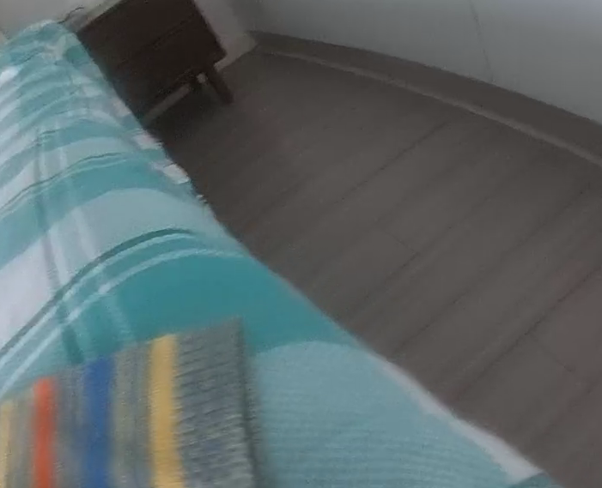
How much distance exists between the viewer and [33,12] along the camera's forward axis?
140.8cm

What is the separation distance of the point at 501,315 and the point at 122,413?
640 millimetres

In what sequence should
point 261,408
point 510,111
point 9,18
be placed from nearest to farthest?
point 261,408 < point 510,111 < point 9,18

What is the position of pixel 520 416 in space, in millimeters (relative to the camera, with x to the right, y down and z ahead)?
(272, 206, 585)

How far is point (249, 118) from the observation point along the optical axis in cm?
143.1

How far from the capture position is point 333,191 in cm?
104.0

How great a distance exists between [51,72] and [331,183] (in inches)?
24.06

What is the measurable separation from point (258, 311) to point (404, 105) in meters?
1.072

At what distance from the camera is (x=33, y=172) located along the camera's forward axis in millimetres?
385

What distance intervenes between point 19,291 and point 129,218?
7.0cm

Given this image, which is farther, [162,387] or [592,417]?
[592,417]

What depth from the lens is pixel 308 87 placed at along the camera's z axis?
4.652 feet

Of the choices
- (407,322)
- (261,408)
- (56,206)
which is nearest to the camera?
(261,408)

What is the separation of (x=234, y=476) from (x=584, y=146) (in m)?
0.890

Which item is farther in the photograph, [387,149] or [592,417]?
[387,149]

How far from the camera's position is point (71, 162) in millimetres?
372

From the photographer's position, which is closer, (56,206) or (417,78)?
(56,206)

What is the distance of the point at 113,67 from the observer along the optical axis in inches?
50.84

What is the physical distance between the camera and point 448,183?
92.6cm

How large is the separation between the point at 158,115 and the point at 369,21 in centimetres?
84.1

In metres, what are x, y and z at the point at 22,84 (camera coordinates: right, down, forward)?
(-0.534, -0.341, 0.891)

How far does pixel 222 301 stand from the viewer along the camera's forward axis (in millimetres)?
186

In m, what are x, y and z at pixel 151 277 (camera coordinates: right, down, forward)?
(-0.059, 0.011, 0.205)
